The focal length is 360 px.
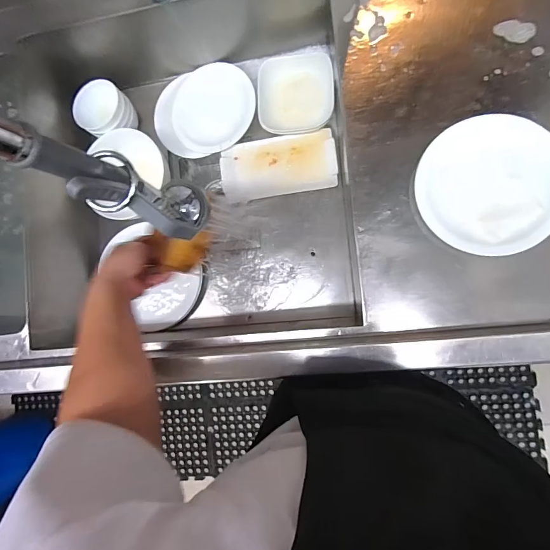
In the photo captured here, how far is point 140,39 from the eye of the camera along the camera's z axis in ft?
2.372

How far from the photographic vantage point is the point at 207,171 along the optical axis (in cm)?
83.5

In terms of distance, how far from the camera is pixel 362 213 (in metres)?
0.524

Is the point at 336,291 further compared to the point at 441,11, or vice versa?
the point at 336,291

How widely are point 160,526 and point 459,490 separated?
21.1 cm

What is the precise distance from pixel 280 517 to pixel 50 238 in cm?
64.0

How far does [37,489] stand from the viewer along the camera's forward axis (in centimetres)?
23.0

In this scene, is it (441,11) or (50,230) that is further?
(50,230)

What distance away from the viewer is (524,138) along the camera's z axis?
18.64 inches

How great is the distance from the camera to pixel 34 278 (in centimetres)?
62.1

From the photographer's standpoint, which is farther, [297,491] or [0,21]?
[0,21]

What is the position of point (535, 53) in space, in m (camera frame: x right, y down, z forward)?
(0.361, -0.307, 0.493)

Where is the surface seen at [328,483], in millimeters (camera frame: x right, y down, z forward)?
(36, 139, 237)

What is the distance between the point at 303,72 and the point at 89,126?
45.3cm

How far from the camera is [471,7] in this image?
0.514 m

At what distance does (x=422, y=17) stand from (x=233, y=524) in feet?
2.139

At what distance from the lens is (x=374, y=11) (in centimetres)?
53.9

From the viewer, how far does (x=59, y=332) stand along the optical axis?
65.5cm

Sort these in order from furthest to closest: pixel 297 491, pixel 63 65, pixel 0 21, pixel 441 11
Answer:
pixel 63 65 → pixel 0 21 → pixel 441 11 → pixel 297 491

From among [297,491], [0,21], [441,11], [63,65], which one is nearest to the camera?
[297,491]

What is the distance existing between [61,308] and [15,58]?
1.618 feet

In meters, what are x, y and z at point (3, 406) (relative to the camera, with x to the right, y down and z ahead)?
(-1.167, 0.564, 1.531)

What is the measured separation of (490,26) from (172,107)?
586 mm
